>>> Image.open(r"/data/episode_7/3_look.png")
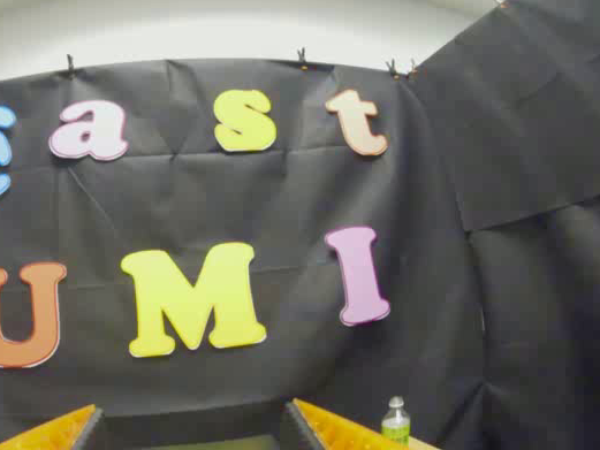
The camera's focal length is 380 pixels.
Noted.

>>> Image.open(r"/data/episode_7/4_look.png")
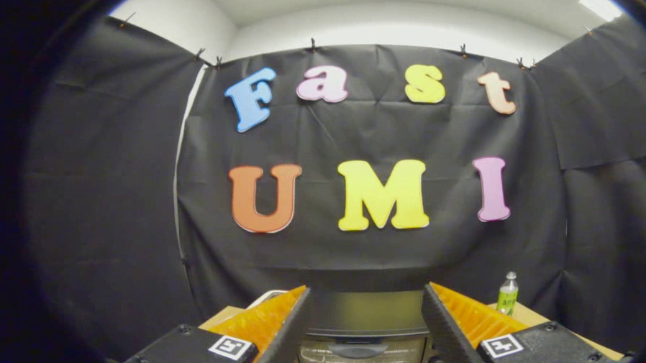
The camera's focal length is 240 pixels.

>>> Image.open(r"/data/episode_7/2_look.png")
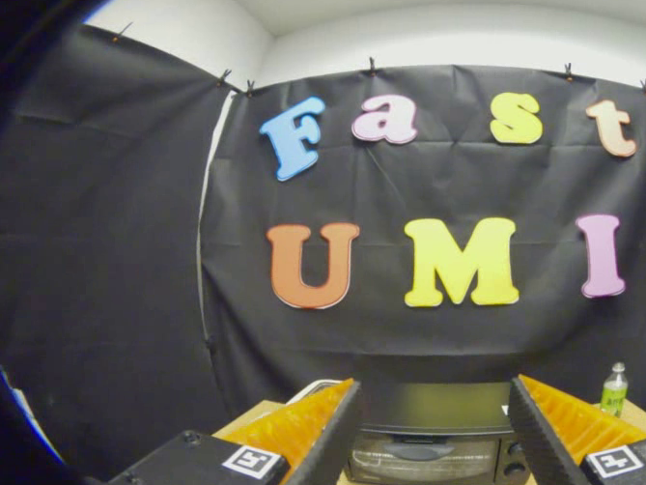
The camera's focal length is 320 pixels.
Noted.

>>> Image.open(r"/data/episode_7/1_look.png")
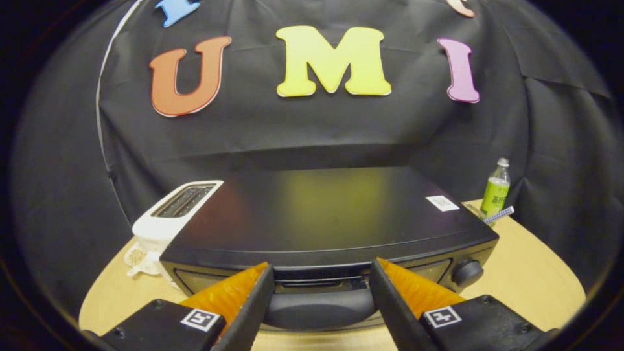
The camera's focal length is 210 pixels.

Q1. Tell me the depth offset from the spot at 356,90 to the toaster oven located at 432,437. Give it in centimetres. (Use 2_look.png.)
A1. -87.5 centimeters.

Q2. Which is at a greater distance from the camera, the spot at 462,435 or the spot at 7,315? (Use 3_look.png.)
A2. The spot at 462,435.

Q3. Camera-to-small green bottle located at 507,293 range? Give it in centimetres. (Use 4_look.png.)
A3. 44.2 centimeters.

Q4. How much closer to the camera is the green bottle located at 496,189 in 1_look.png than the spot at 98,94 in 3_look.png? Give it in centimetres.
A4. 74.0 centimeters.

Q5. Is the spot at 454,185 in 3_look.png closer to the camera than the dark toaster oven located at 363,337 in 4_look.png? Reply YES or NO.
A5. NO.

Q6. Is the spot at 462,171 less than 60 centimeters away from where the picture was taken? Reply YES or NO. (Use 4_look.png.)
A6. NO.

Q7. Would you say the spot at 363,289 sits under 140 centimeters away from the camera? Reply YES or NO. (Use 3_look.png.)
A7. YES.

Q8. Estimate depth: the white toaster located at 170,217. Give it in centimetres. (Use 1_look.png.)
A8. 27.6 centimeters.

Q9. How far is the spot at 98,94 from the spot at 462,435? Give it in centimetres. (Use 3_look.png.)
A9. 183.4 centimeters.

